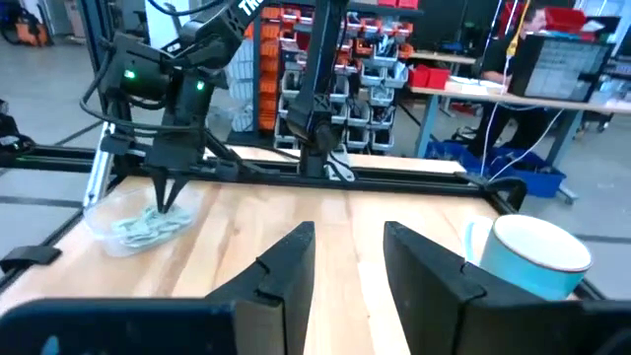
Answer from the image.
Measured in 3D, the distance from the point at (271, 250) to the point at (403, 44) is 223cm.
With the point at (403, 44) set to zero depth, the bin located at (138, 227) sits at -160cm.
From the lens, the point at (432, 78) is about 211cm away.
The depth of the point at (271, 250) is 8cm.
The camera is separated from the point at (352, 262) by 46cm.
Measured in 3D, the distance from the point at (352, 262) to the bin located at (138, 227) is 31cm.
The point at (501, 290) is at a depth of 6cm.
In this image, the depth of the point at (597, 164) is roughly 322cm.
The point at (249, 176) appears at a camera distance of 62cm.
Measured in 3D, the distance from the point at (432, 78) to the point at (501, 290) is 228cm.
